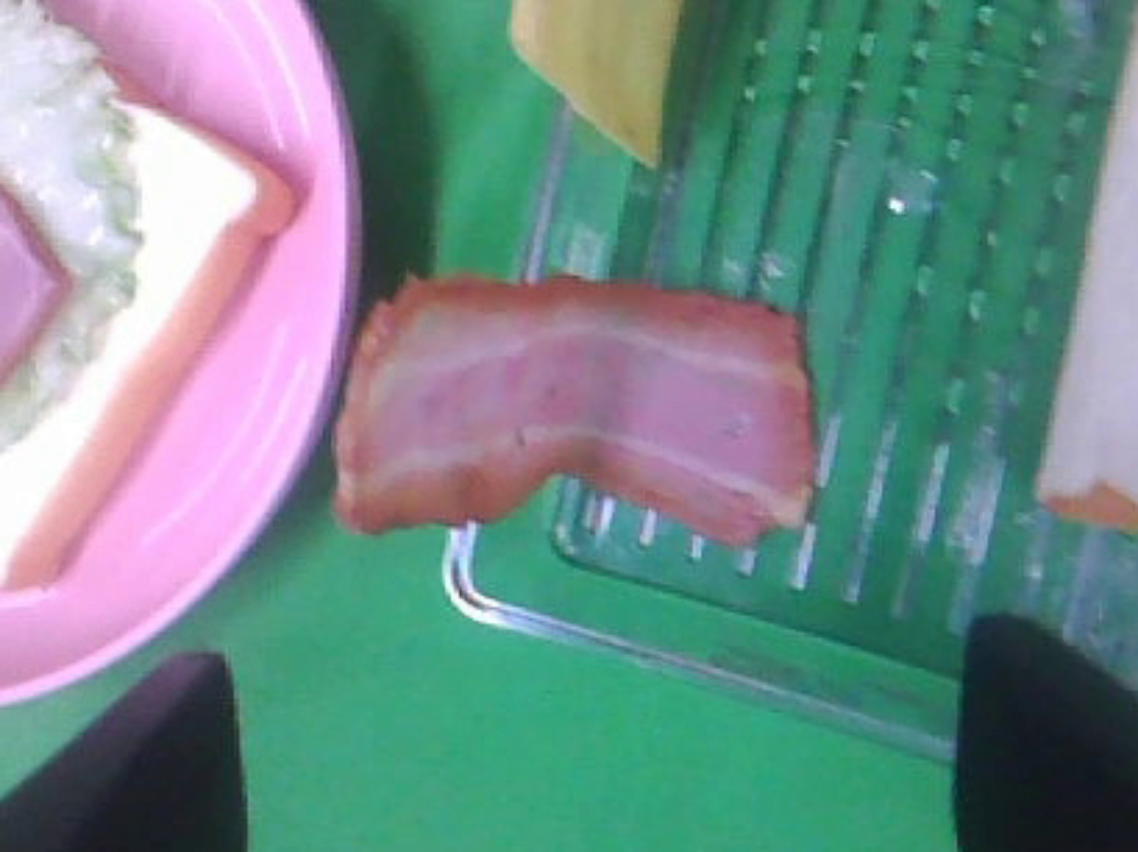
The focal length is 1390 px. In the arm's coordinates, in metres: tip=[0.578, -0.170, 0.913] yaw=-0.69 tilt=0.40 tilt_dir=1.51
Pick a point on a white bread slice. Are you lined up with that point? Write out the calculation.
White bread slice: pixel (20, 508)
Spot straight below the gripper: (745, 504)
Gap right in the picture ≈ -0.158 m
Gap up in the picture ≈ -0.008 m
Picture right, in the arm's axes = (cos(yaw), sin(yaw)) = (cos(-0.69), sin(-0.69)) = (0.771, -0.637)
Picture up, in the arm's axes = (-sin(yaw), cos(yaw)) = (0.637, 0.771)
Move = gap right × picture right + gap up × picture up = -0.158 × (0.771, -0.637) + (-0.008) × (0.637, 0.771) = (-0.127, 0.094) m
Goal = tip + move = (0.578, -0.170) + (-0.127, 0.094) = (0.451, -0.076) m
Length of the move = √((-0.127)² + 0.094²) = 0.158 m
Lined up (within 0.02 m)? 0.158 ≥ 0.02, so no
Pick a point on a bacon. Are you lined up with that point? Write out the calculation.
Bacon: pixel (669, 396)
Spot straight below the gripper: (745, 504)
Gap right in the picture ≈ -0.016 m
Gap up in the picture ≈ 0.021 m
Picture right, in the arm's axes = (cos(yaw), sin(yaw)) = (cos(-0.69), sin(-0.69)) = (0.771, -0.637)
Picture up, in the arm's axes = (-sin(yaw), cos(yaw)) = (0.637, 0.771)
Move = gap right × picture right + gap up × picture up = -0.016 × (0.771, -0.637) + 0.021 × (0.637, 0.771) = (0.001, 0.026) m
Goal = tip + move = (0.578, -0.170) + (0.001, 0.026) = (0.579, -0.144) m
Length of the move = √(0.001² + 0.026²) = 0.026 m
Lined up (within 0.02 m)? 0.026 ≥ 0.02, so no
